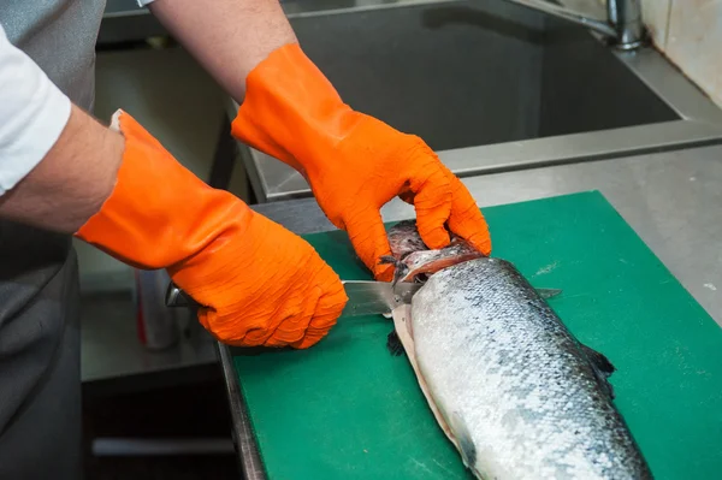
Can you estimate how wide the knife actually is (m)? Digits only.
0.028
